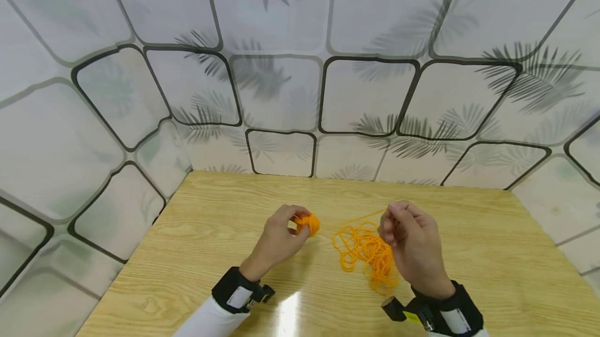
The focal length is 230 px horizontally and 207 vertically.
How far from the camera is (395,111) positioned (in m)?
0.521

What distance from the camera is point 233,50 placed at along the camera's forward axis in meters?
0.437

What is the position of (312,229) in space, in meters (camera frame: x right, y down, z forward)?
(0.026, 0.134, 0.441)

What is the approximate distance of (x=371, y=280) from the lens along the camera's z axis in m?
0.472

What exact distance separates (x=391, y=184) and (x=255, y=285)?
508 millimetres

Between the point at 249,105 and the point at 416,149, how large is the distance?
1.463 feet

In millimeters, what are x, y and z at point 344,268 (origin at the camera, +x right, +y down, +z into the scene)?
(101, 246, 496)

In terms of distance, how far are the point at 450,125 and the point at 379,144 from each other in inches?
6.41

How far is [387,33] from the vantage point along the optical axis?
1.339 feet

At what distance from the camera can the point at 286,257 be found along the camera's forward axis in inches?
14.93

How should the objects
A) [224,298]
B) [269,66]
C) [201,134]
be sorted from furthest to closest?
1. [201,134]
2. [269,66]
3. [224,298]

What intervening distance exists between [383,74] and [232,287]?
0.515m

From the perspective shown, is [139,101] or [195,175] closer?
[139,101]

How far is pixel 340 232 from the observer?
1.863 feet

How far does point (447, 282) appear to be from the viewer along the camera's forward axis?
0.949ft

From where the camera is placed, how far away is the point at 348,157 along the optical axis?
642 millimetres

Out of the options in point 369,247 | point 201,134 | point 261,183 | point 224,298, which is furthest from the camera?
point 261,183

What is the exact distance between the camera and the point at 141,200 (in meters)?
0.539

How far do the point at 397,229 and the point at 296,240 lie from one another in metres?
0.168

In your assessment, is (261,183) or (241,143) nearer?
(241,143)

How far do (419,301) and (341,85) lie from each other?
1.455 feet

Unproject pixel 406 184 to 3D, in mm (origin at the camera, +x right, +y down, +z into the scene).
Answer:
(329, 57, 691)

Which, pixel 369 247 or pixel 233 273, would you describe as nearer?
pixel 233 273
